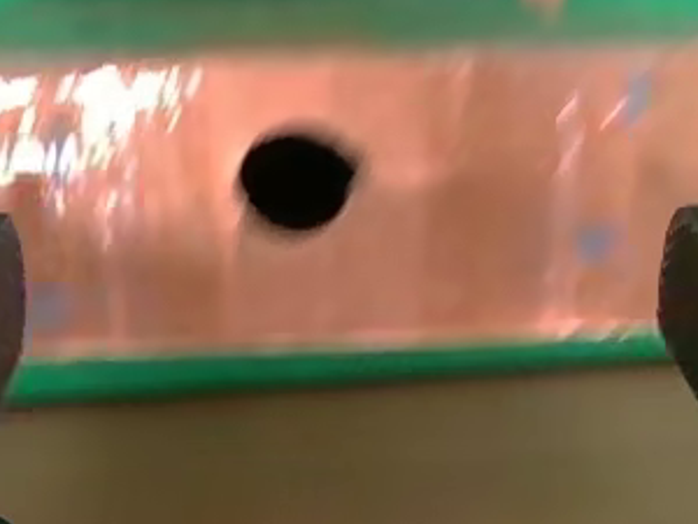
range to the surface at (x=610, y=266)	251 millimetres.
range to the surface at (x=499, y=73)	237 millimetres.
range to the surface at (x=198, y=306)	246 millimetres.
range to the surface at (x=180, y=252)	242 millimetres.
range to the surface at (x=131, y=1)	390 millimetres.
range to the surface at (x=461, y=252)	247 millimetres.
